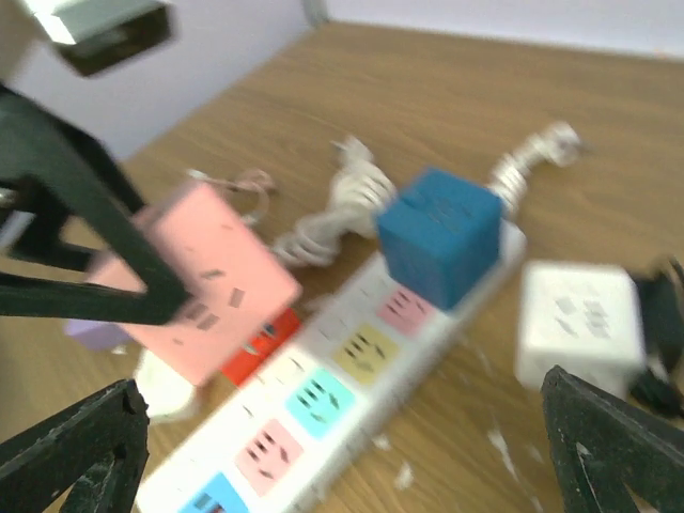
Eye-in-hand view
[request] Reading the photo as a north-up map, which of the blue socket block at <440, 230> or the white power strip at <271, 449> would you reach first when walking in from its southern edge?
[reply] The white power strip.
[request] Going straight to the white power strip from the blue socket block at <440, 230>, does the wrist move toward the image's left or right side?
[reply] Left.
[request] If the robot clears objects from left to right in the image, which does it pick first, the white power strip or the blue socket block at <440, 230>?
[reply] The white power strip.
